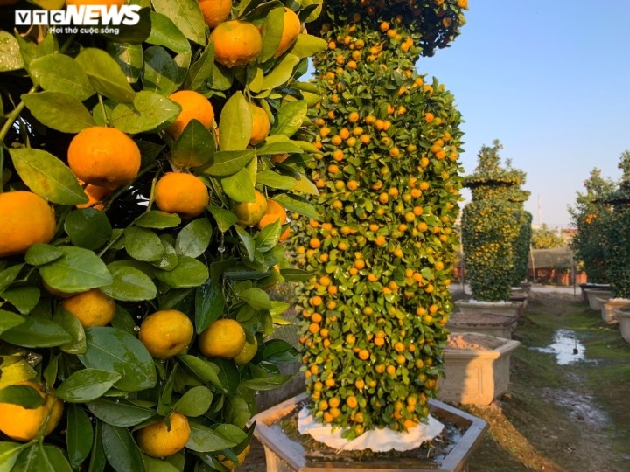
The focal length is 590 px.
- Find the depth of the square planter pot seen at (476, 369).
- ~4.22m.
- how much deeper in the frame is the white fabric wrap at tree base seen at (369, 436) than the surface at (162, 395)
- ~1.23m.
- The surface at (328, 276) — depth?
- ~3.01m.
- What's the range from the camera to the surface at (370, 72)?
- ~3.02m.
